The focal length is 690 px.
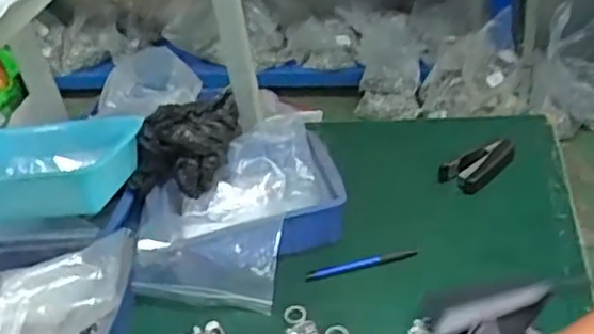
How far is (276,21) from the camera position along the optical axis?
2748 mm

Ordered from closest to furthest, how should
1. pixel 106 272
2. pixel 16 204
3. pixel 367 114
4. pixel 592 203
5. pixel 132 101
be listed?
pixel 106 272
pixel 16 204
pixel 132 101
pixel 592 203
pixel 367 114

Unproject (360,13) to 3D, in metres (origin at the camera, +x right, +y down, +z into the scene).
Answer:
(0.268, -0.643, 2.900)

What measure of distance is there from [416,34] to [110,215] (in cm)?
178.2

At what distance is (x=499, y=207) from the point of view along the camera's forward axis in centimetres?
91.9

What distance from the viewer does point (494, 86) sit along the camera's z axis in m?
2.24

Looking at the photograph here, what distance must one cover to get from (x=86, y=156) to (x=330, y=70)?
1825 mm

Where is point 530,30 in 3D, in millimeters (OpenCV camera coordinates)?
(757, -442, 2240)

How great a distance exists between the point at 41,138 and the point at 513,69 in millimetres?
1742

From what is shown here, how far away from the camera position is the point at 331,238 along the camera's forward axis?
0.89m

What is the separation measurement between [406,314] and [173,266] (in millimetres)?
301

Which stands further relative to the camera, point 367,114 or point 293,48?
point 293,48

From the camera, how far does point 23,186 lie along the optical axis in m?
0.89

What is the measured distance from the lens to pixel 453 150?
979mm

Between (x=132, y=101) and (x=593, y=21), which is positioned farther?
(x=593, y=21)

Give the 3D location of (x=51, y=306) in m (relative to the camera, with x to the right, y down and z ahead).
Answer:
(-0.278, 0.158, 0.788)

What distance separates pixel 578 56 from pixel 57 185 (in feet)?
6.02

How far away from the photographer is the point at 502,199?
929mm

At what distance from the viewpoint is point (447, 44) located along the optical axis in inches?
99.70

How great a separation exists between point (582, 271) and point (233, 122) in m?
0.49

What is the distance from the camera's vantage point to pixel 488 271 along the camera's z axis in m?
0.87

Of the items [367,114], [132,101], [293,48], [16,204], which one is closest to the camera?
[16,204]
